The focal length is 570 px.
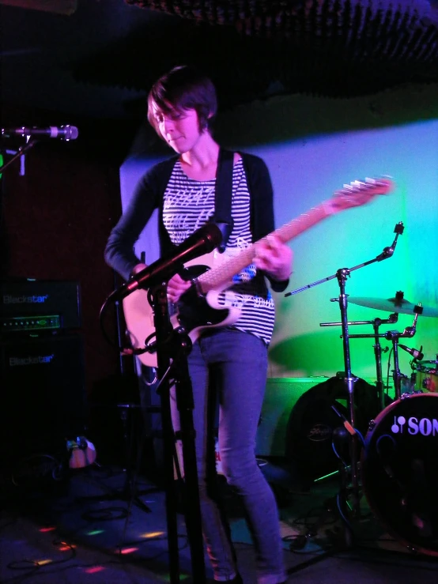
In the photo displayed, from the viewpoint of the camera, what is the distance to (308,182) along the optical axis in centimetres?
443

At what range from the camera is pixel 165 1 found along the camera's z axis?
9.38 ft

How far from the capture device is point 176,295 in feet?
5.87

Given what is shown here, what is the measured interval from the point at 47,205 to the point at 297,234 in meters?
3.39

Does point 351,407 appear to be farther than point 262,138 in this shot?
No

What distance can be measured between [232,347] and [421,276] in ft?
8.42

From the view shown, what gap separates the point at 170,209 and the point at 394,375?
181 centimetres

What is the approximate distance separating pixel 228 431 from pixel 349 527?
109 cm

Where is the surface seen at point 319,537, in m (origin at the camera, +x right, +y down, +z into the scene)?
(0.47, 1.16, 2.68)

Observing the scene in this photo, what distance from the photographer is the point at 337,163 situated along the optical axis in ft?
14.1

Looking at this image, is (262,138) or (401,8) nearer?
(401,8)

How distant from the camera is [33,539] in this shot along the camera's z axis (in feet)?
9.44

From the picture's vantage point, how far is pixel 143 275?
1.52m

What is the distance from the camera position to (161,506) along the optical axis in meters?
3.33

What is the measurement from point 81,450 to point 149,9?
8.68 feet

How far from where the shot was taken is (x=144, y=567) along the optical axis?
2.45 meters

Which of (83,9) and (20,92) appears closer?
(83,9)

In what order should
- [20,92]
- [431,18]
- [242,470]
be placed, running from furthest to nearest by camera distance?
[20,92] → [431,18] → [242,470]

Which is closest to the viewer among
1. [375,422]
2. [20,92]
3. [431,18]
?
[375,422]

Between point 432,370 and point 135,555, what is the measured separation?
1652 mm

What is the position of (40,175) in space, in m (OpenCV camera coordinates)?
(-1.45, -0.94, 4.62)

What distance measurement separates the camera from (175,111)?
6.23 feet

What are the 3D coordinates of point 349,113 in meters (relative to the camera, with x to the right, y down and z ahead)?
(0.98, -1.34, 4.28)
